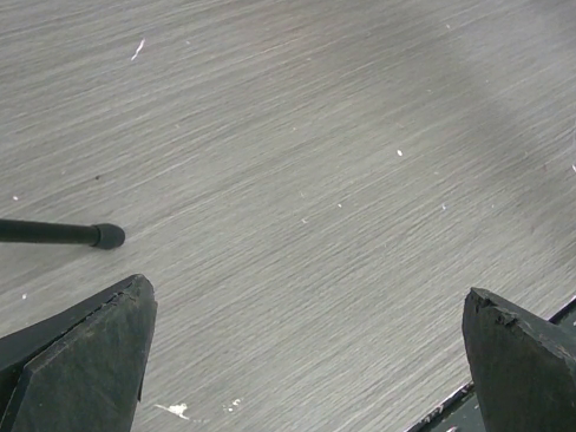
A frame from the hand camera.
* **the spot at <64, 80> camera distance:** 0.418 metres
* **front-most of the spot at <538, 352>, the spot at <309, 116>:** the spot at <538, 352>
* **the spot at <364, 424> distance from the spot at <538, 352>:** 0.288 metres
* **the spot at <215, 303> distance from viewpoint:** 0.371 metres
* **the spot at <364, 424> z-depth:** 0.356 metres
